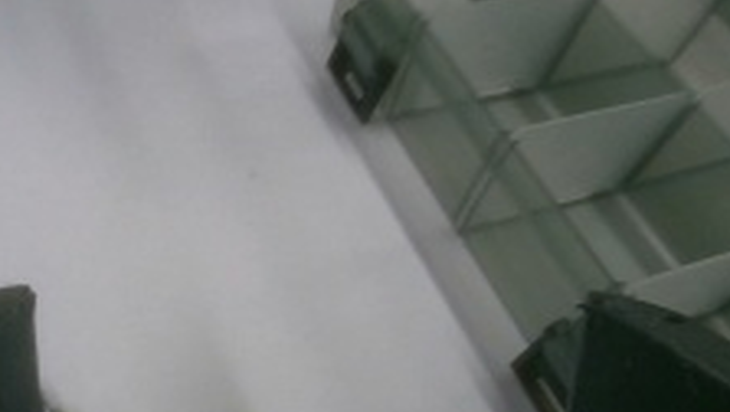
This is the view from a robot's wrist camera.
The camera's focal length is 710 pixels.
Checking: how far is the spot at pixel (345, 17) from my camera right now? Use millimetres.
Roughly 235 millimetres

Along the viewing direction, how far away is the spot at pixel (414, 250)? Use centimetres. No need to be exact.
Roughly 22 centimetres

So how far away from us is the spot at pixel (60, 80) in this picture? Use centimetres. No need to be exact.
Roughly 22 centimetres

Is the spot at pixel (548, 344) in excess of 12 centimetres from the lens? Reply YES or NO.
YES

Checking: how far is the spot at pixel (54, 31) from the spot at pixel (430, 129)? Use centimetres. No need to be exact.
Roughly 13 centimetres

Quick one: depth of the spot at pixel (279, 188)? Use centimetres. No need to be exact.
Roughly 22 centimetres

